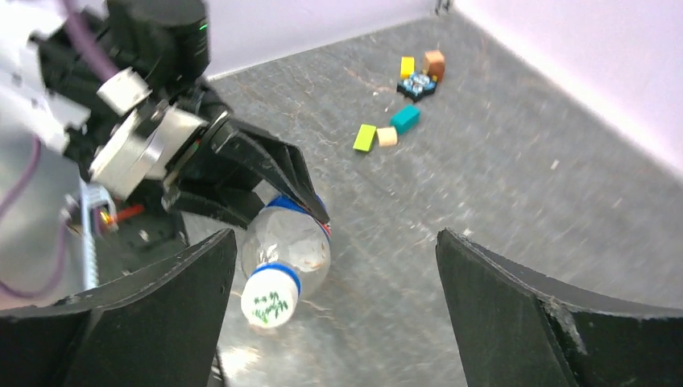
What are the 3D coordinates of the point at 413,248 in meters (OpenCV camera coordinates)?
(0.098, 0.072, 0.465)

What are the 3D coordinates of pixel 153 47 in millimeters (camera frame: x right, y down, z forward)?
(-141, -111, 261)

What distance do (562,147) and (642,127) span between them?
14.3 cm

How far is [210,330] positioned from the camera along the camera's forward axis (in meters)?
0.118

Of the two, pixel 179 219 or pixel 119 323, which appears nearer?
pixel 119 323

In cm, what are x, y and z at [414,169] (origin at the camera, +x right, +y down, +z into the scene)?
(11.6, -3.9, 54.3)

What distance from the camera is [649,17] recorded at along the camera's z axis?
0.517 meters

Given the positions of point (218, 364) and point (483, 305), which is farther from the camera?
point (218, 364)

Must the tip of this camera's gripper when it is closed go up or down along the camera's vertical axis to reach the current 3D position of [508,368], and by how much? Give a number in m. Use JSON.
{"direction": "down", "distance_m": 0.026}

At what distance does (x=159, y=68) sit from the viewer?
0.275m

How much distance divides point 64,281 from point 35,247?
7.8cm

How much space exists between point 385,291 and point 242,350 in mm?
180

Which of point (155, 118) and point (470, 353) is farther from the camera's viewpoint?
point (155, 118)

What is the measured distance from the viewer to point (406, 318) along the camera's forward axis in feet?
1.353

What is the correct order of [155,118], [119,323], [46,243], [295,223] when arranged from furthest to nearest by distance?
1. [46,243]
2. [295,223]
3. [155,118]
4. [119,323]

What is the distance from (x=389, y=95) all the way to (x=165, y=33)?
45.5 centimetres

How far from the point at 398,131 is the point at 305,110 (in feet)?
0.559

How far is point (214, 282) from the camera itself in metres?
0.122

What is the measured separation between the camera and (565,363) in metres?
0.064

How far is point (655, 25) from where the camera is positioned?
515 mm

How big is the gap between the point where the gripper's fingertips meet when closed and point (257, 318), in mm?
77

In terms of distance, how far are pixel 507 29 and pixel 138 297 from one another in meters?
0.866

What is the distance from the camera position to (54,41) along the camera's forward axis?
0.938 ft

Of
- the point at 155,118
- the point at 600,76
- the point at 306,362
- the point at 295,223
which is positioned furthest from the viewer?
the point at 600,76

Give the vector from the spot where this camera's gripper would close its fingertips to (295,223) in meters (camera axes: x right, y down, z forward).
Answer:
(-0.030, 0.004, 0.103)

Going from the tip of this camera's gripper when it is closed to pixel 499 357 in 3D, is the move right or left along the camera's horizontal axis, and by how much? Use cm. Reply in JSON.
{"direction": "right", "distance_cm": 4.3}

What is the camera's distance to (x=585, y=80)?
0.633 meters
